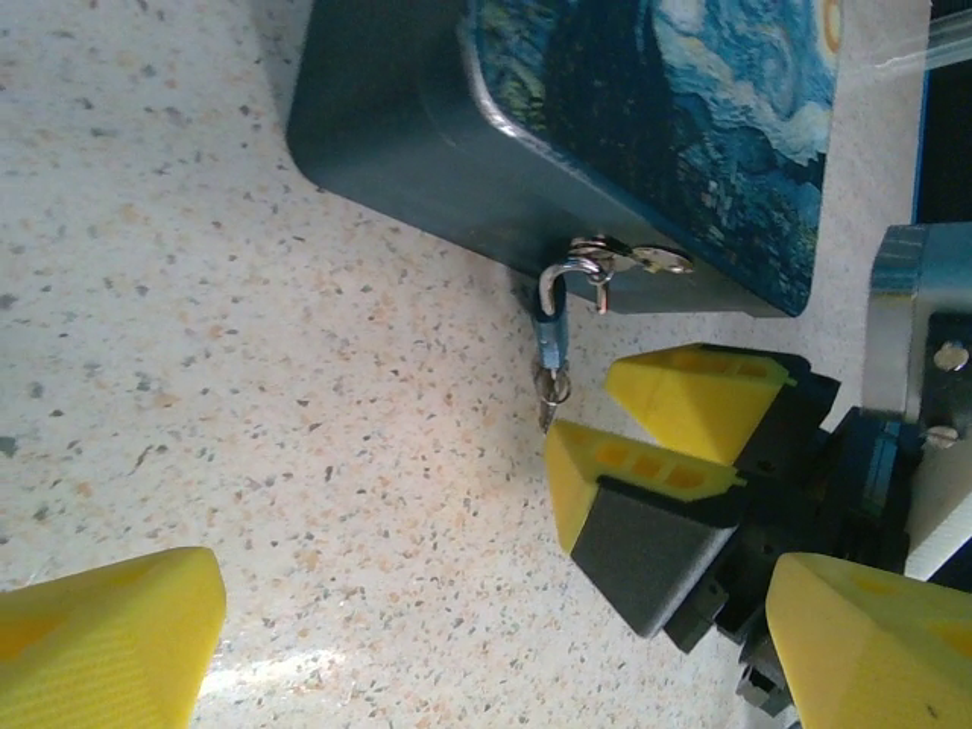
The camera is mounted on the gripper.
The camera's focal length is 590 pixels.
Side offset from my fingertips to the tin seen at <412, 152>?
1.8 cm to the left.
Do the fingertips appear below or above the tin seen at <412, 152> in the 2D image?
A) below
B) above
A)
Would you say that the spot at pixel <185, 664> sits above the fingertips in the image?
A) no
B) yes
A)
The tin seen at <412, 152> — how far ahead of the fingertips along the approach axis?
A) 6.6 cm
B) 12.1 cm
A)
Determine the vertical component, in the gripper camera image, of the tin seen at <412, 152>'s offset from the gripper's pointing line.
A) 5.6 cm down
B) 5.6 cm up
B)
